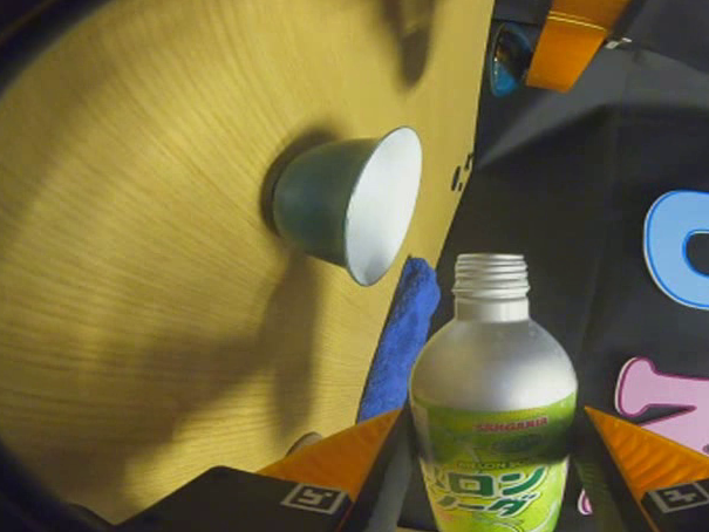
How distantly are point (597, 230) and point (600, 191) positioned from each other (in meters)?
0.072

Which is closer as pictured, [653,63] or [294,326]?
[294,326]

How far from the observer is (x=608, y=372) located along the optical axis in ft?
1.534

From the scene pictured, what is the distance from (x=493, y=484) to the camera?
0.100 metres

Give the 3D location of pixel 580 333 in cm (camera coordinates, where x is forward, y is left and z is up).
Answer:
(51.3, -36.0, -12.7)

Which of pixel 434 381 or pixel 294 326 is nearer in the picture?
pixel 434 381

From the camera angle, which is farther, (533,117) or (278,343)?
(533,117)

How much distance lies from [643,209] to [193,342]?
1.966ft

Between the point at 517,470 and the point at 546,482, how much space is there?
0.017 m

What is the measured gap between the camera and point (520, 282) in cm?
11.4

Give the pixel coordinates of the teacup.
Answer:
(350, 203)

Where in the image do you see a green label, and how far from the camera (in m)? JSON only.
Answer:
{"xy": [493, 408], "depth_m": 0.098}

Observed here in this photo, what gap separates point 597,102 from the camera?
1.485 feet

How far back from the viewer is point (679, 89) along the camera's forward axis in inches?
14.40

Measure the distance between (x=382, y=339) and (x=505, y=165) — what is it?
39.3 centimetres

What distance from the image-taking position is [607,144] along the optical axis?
0.457 meters

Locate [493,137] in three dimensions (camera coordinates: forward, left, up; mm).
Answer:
(558, -217, 247)

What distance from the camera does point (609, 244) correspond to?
0.477 metres

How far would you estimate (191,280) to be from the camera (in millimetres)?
119
